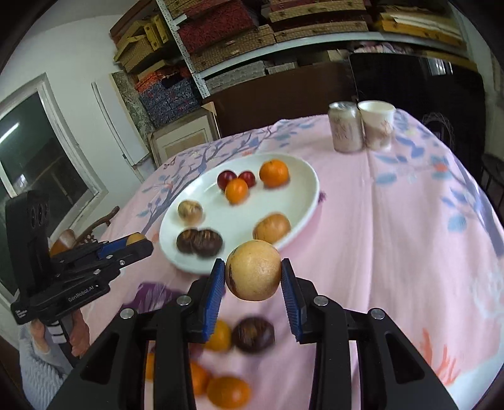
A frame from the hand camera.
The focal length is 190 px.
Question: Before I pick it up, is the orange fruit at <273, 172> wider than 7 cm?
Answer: no

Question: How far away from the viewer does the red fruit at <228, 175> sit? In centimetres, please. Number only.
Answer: 33.5

